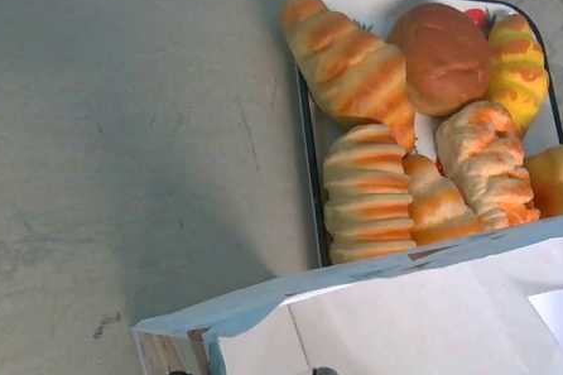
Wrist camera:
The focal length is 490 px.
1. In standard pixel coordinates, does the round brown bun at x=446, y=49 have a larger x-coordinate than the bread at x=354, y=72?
yes
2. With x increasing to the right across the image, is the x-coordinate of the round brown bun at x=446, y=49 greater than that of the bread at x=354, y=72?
yes
